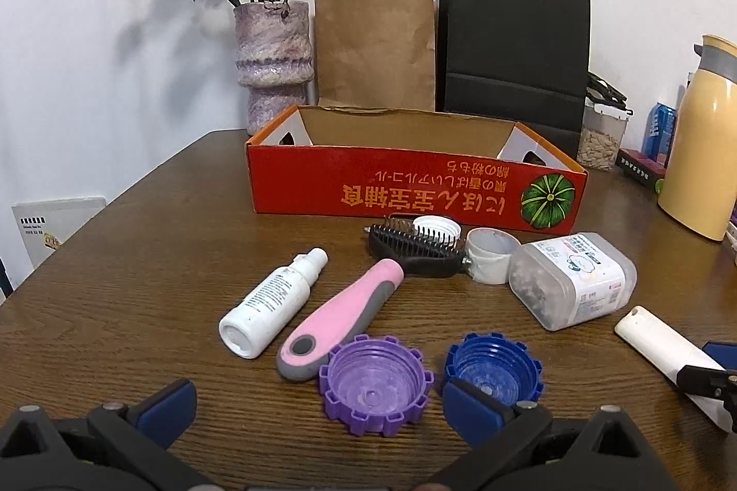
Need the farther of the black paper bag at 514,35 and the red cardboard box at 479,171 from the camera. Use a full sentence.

Of the black paper bag at 514,35 and the red cardboard box at 479,171, the camera is farther from the black paper bag.

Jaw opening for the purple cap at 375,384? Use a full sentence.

The width across the purple cap at 375,384 works out to 5.2 cm.

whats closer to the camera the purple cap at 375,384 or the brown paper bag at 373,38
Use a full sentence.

For the purple cap at 375,384 versus the brown paper bag at 373,38, closer to the camera is the purple cap.

